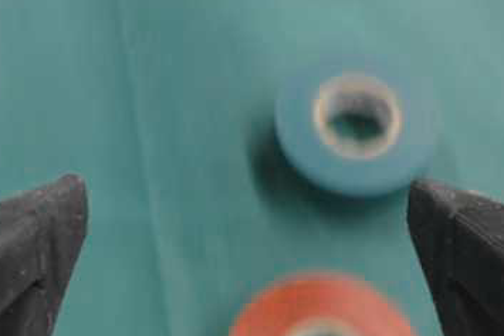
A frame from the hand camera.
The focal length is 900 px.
The breadth of the teal tape roll located at x=357, y=124 is about 0.068 m.
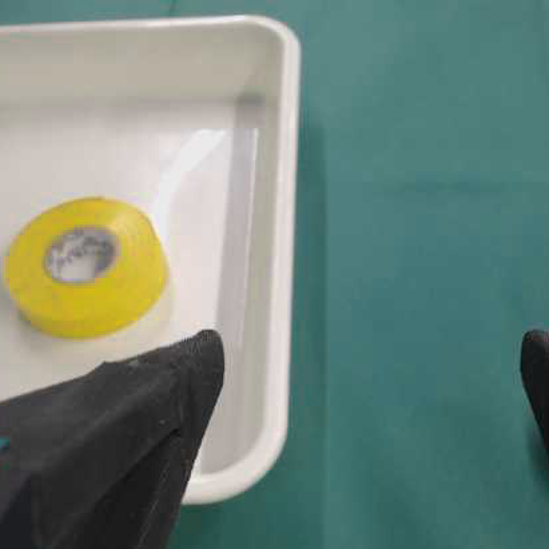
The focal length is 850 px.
The breadth of the yellow tape roll is about 0.072 m.
